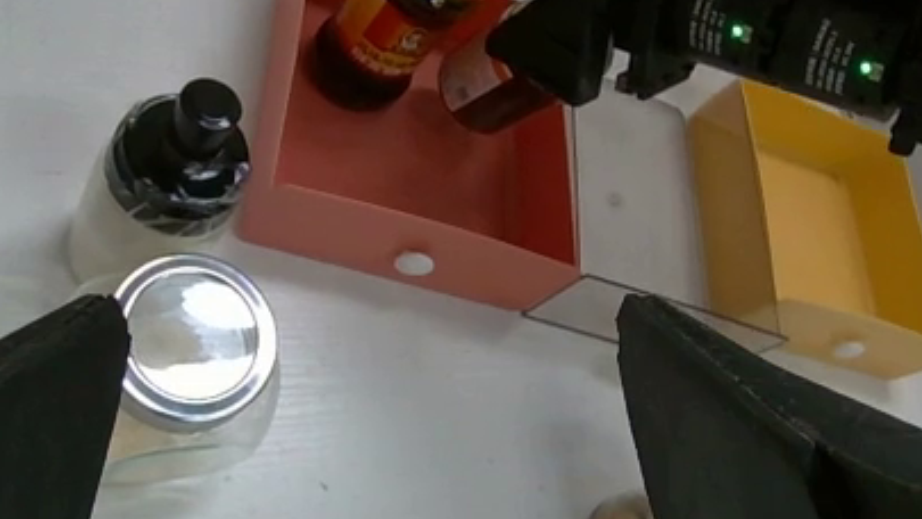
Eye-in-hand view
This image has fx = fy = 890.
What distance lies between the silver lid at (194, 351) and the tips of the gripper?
Around 20.3 cm, I'd say.
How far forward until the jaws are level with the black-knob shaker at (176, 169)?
15.4 cm forward.
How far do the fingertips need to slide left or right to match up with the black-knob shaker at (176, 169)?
Looks like 8.3 cm left.
